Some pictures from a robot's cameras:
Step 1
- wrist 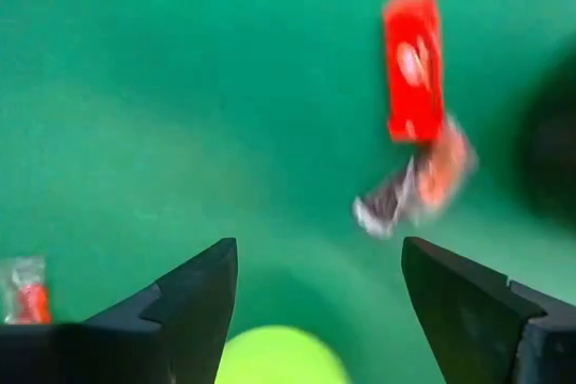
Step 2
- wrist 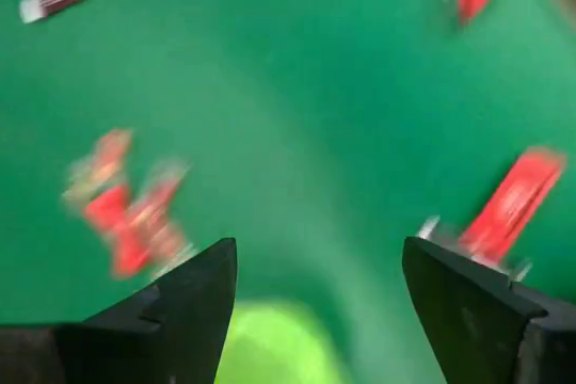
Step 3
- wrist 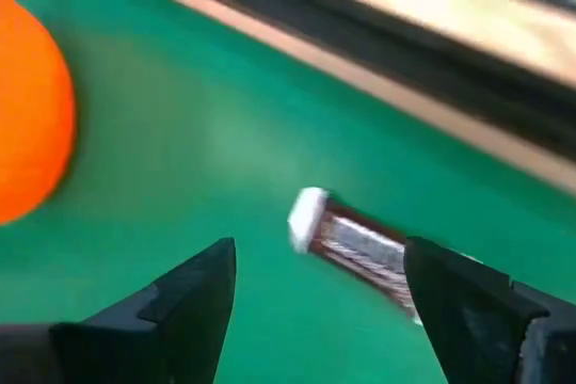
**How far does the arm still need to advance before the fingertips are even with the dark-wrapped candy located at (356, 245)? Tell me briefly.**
Something like 1.3 inches.

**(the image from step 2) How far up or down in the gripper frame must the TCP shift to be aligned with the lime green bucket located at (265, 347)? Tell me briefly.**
A correction of 7.5 inches down.

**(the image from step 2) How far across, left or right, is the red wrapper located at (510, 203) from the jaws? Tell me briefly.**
It's 6.5 inches to the right.

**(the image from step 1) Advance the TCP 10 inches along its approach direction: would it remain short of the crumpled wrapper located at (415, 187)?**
no

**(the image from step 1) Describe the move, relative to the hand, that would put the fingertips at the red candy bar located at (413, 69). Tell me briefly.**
The fingertips need to go 2.6 inches to the right, 2.0 inches up and 5.5 inches forward.

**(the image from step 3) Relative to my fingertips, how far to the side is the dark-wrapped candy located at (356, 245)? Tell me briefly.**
0.6 inches to the right, roughly.

